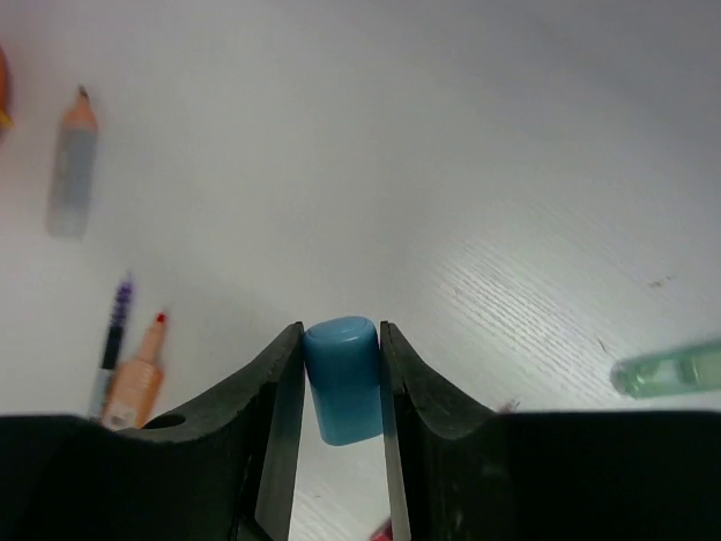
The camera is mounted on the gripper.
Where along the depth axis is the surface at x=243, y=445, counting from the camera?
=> 6.9cm.
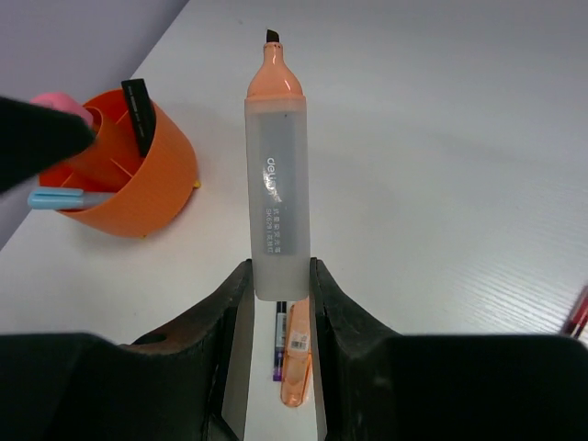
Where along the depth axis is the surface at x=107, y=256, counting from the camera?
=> 42.9cm.
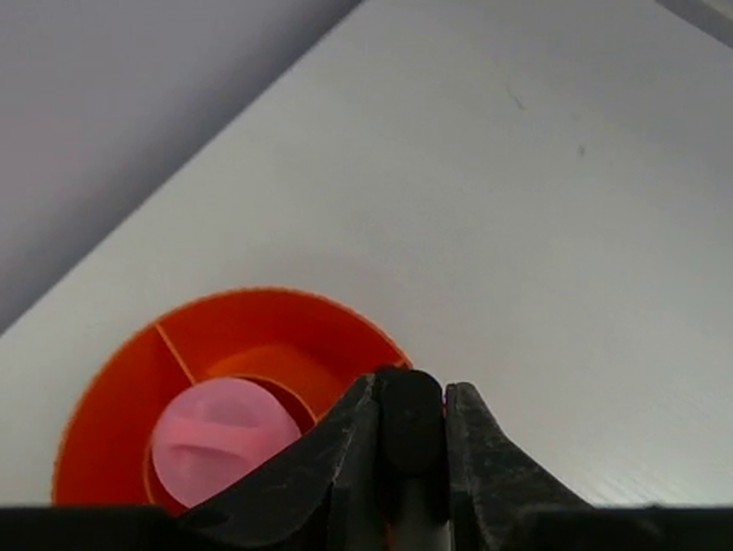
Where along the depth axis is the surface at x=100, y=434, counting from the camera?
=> 27.5cm.
